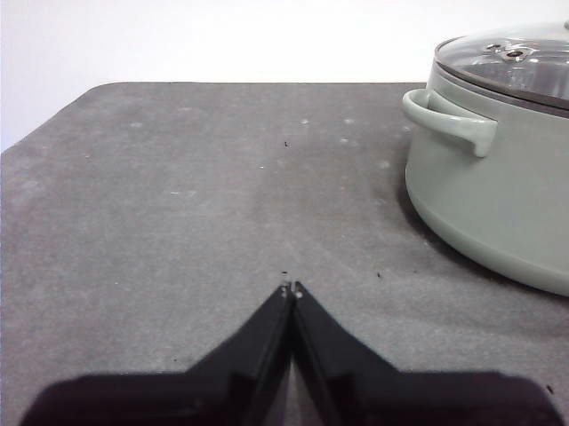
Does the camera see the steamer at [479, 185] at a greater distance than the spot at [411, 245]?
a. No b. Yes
a
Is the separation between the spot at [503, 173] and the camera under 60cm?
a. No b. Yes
b
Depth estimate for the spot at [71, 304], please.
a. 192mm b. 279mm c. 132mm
b
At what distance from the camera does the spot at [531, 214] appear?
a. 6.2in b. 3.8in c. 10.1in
c
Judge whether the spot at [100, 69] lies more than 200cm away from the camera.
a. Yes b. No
b
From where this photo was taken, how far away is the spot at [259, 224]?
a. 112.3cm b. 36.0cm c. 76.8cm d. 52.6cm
b
